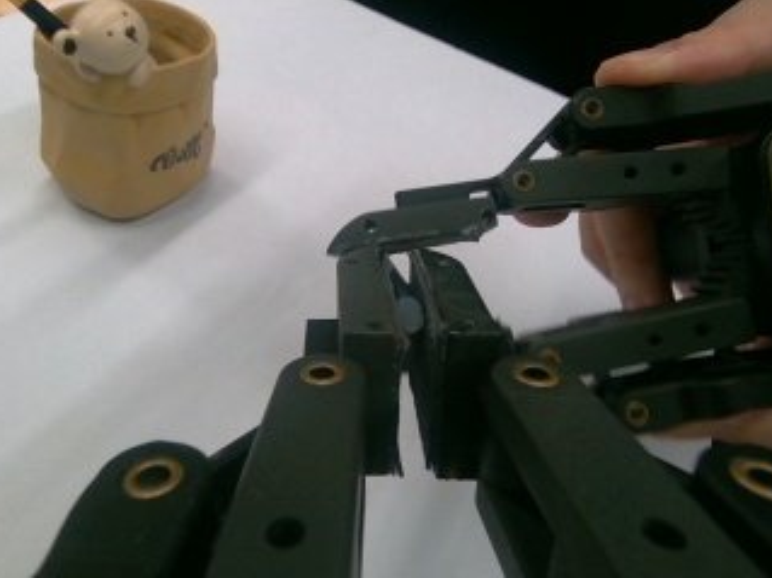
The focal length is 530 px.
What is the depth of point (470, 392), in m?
0.08
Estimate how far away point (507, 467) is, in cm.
7.5
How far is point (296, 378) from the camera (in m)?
0.07
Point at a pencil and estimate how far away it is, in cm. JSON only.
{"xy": [47, 20], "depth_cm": 21.0}
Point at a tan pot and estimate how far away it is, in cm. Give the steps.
Position in the image: (127, 136)
Opposite edges: (41, 115), (212, 101)
Size in pixels = √((212 − 41)² + (115 − 101)²) = 172 px
Physical size ≈ 7.6 cm
Distance from the camera = focal length × physical size ÷ size in pixels = 530 × 7.6 ÷ 172 = 23.4 cm
